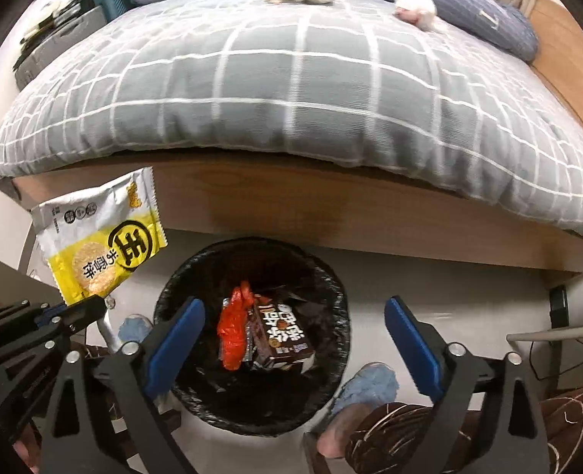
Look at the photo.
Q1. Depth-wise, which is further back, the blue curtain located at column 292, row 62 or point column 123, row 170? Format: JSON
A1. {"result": null}

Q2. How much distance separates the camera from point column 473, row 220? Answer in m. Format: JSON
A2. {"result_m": 0.219}

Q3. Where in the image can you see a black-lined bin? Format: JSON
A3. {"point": [336, 311]}

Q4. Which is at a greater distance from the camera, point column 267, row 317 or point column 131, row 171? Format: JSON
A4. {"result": "point column 267, row 317"}

